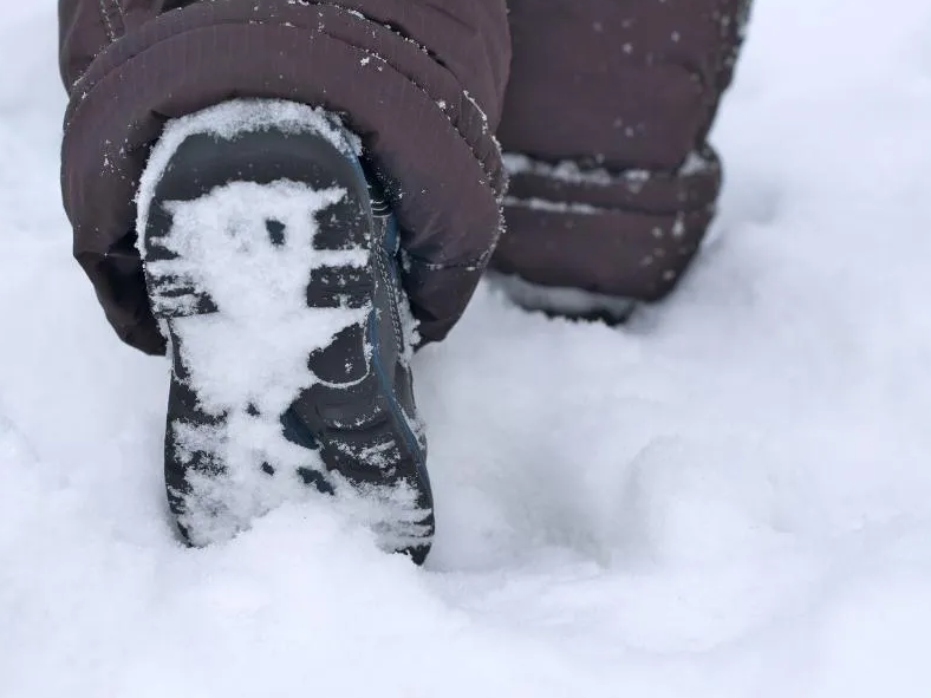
Find out if the winter boot at pixel (280, 324) is farther than 100 cm from the camera
Write 1 for yes and 0 for no.

0

If I'm looking through this camera, how far away is the surface at (429, 89)? Report lengths in cm. Leave out the unit.

47.0

How much extra depth does the surface at (656, 137) have over the surface at (407, 82)? Report lengths in cm. Leave out the unit.

20.2

What's the distance between the winter boot at pixel (280, 324) and the surface at (656, 137)? Report lengths in cm. Leave out the unit.

27.1

